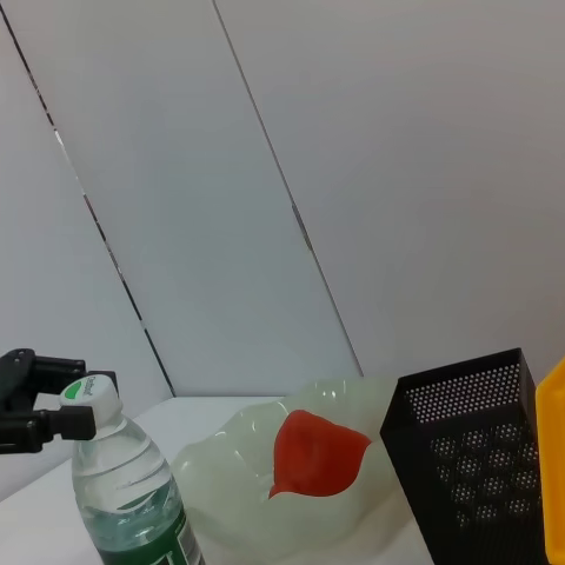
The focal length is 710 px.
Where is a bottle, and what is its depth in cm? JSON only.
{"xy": [130, 505], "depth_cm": 42.4}
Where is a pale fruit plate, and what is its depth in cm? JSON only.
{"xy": [224, 471], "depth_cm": 60.4}
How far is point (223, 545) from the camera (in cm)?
52.5
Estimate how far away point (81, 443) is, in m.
0.436
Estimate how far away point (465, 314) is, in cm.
58.4
